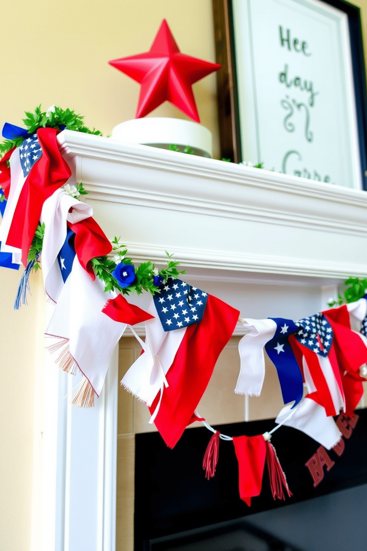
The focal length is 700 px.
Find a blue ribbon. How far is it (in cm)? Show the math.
Location: (286, 360)
Endpoints: (278, 317), (293, 406)
Apparent size = sqrt((293 - 278)^2 + (406 - 317)^2) = 90 px
True size: about 14.6 cm
Depth = focal length * true size / apparent size = 700 * 14.6 / 90 = 113.6 cm
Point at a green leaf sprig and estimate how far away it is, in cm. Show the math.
Location: (141, 271)
Endpoints: (92, 265), (182, 273)
Apparent size = sqrt((182 - 92)^2 + (273 - 265)^2) = 90 px
True size: about 12.8 cm
Depth = focal length * true size / apparent size = 700 * 12.8 / 90 = 99.6 cm
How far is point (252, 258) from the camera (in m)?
1.161
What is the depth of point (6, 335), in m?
1.127
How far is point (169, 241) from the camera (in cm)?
108.9
